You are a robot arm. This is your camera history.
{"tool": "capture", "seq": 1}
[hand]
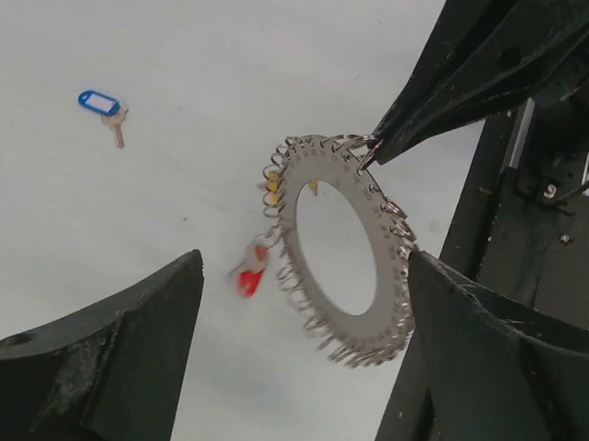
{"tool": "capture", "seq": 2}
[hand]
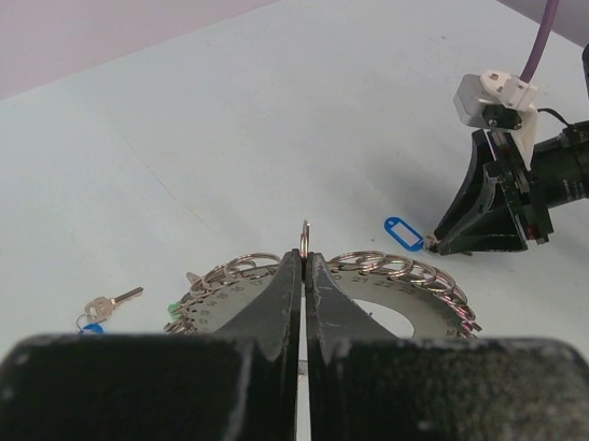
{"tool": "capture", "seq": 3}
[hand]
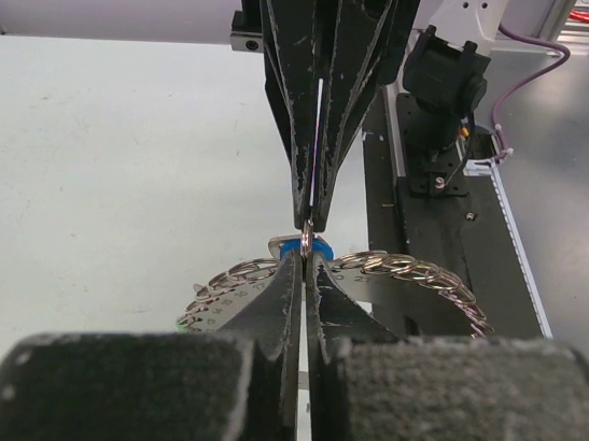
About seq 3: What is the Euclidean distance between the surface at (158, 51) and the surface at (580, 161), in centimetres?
Estimated: 66.5 cm.

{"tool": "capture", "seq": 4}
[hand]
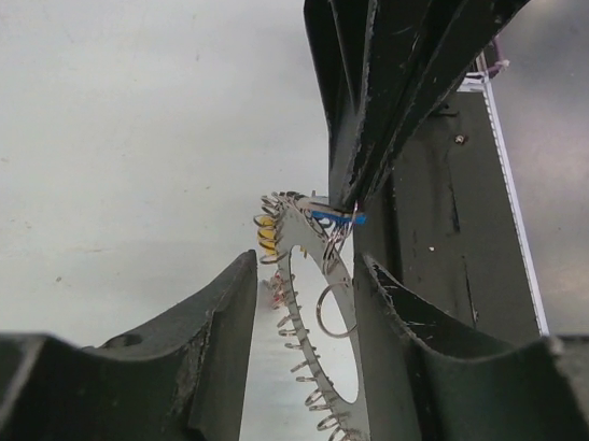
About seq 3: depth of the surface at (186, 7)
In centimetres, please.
75.1 cm from the camera.

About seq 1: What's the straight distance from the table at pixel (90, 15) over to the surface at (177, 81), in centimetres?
Straight line: 14.9 cm.

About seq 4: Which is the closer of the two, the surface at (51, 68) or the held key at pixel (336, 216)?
That's the held key at pixel (336, 216).

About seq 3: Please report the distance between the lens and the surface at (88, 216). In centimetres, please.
It's roughly 48.2 cm from the lens.

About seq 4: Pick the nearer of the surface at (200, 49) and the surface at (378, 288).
The surface at (378, 288).

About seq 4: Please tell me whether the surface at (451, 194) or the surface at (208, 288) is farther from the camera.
The surface at (451, 194) lies farther out.

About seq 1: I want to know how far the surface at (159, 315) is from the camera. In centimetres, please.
It's roughly 10.7 cm from the lens.

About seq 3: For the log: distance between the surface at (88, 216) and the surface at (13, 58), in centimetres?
About 39.7 cm, straight-line.

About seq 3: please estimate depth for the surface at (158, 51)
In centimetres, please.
The surface at (158, 51) sits about 70.5 cm away.

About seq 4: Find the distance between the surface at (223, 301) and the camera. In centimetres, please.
Looks like 9.9 cm.

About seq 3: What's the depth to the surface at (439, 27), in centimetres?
43.3 cm or so.

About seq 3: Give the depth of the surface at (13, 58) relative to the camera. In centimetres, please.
Maybe 68.5 cm.

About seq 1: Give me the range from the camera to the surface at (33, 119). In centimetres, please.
Somewhere near 45.4 cm.

